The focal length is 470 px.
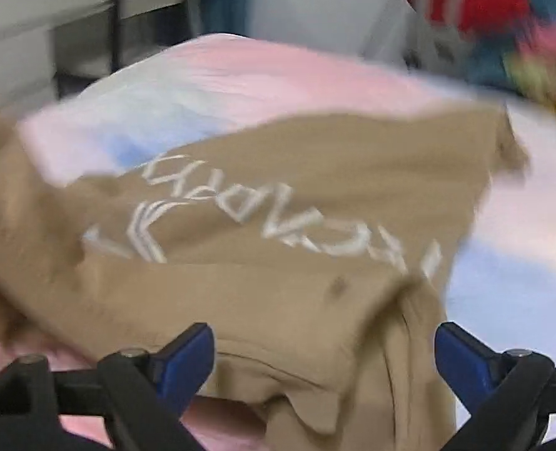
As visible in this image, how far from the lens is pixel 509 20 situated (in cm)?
108.0

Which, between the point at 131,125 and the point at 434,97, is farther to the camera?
the point at 434,97

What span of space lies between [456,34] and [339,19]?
1.997 feet

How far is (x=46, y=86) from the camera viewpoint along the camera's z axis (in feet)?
3.92

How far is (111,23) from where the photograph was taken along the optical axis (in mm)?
1241

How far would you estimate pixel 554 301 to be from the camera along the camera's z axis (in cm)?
30.0

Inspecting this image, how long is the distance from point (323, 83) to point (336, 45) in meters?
1.24

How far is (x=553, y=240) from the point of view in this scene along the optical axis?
357 mm

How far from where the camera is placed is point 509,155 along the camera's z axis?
17.00 inches

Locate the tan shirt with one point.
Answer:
(293,233)

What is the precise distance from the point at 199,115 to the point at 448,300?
34.4cm

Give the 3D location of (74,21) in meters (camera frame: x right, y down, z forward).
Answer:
(-0.639, -0.617, 1.235)

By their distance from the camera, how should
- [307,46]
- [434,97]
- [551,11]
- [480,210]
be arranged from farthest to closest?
[307,46] → [551,11] → [434,97] → [480,210]

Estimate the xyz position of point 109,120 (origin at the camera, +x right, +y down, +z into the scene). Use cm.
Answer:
(-19.6, -12.0, 50.6)

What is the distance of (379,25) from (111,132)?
1398 mm

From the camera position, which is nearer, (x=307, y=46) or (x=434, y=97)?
(x=434, y=97)

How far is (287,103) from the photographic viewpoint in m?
0.55

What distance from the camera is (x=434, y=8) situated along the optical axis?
1.16 m
